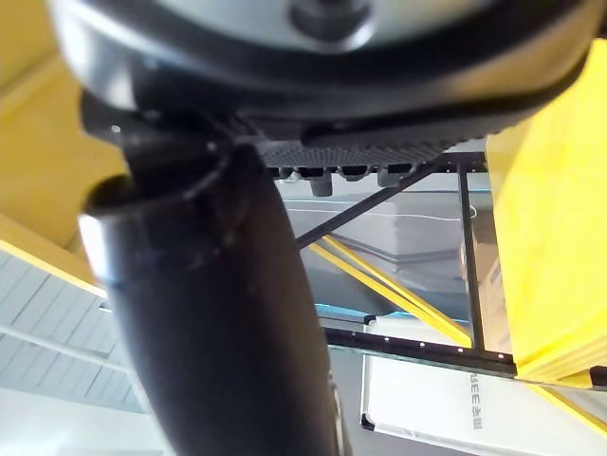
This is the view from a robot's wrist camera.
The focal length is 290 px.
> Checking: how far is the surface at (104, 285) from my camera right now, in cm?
Estimated at 5.0 centimeters.
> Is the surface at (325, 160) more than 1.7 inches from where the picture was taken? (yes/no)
yes
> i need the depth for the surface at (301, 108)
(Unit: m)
Somewhere near 0.060 meters.
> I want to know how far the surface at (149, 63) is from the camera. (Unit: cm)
Maybe 5.1 centimeters.
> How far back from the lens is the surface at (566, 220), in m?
Close to 0.306 meters.
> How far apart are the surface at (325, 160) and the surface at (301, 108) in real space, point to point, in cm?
Close to 2.4 centimeters.
